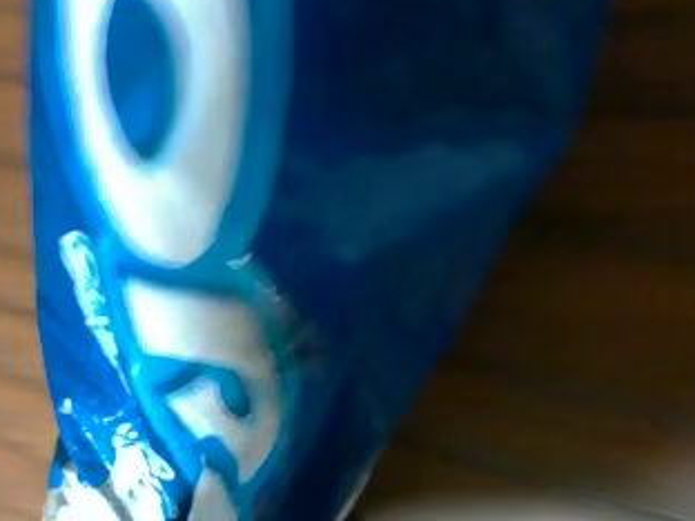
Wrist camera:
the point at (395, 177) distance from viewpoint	0.066 meters
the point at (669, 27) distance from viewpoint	0.068 meters
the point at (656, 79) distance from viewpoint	0.069 meters
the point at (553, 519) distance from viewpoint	0.084 meters
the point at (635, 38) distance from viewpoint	0.069 meters
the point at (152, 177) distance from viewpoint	0.064 meters
